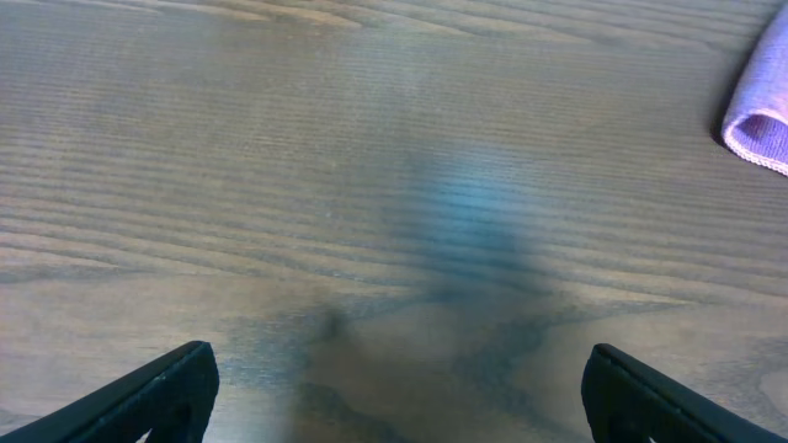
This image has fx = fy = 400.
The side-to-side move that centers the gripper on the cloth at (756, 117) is 21.8 centimetres right.
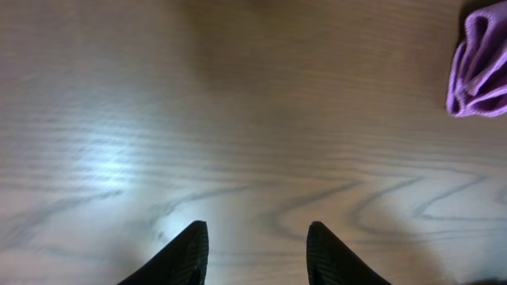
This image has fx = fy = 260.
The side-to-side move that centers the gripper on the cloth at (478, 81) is 20.0 centimetres right.
